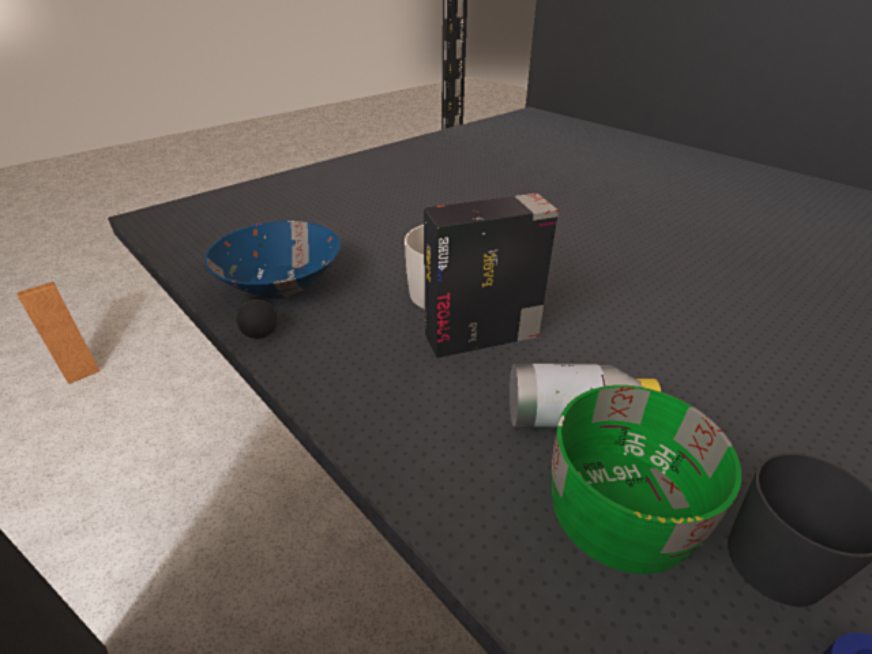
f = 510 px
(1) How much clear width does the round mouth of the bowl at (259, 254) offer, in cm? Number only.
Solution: 14.4
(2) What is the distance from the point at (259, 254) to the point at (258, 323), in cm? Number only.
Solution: 16.0
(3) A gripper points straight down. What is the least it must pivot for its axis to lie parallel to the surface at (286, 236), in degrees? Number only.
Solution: 41
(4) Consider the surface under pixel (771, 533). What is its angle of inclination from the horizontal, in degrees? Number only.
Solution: 86
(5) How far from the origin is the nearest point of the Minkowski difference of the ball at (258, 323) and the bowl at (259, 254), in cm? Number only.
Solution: 1.4
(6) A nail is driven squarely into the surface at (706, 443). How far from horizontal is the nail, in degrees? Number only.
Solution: 2
